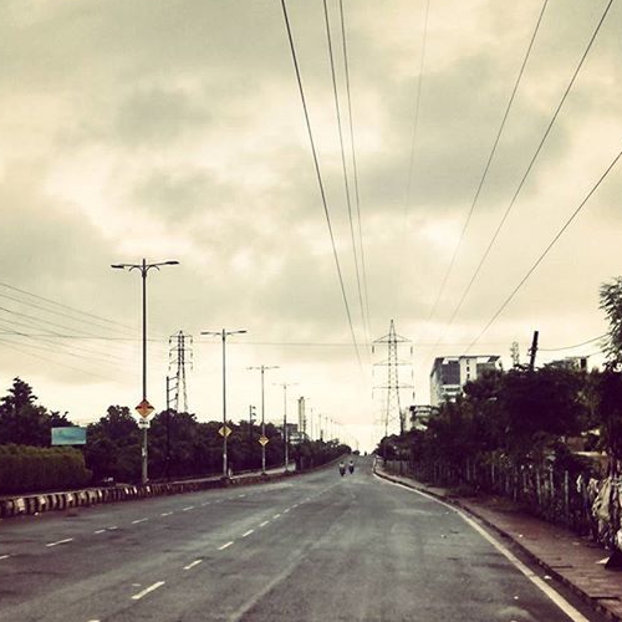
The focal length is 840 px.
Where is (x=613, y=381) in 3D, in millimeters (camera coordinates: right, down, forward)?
(5149, 1199, 14396)

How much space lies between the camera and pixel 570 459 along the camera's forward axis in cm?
2851

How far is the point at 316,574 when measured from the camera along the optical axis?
47.7 ft

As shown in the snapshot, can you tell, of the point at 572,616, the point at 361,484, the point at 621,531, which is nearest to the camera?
the point at 572,616

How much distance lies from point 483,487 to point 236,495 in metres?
13.8

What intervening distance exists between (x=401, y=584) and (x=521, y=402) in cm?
1877

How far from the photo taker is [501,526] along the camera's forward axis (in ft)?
77.4

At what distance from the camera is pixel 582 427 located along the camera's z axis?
1243 inches

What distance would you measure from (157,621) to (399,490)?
4862cm

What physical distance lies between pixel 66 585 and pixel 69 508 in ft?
81.8

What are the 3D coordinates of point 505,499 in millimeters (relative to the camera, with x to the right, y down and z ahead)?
(8193, 7941, 35505)

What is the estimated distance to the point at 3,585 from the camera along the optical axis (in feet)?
42.8

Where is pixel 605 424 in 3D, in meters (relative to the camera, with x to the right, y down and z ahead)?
(5.13, 1.99, 14.77)

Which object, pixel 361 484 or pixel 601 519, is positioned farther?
pixel 361 484

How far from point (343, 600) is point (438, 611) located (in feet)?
4.83

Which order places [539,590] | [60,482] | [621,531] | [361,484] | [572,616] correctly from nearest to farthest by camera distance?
[572,616], [539,590], [621,531], [60,482], [361,484]

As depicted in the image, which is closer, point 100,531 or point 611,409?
point 611,409

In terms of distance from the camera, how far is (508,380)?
3191 centimetres

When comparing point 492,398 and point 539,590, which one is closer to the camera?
point 539,590

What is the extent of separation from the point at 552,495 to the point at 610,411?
10.8 meters

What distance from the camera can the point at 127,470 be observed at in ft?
239

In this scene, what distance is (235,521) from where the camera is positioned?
27.0 metres

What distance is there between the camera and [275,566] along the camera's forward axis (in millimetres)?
15535
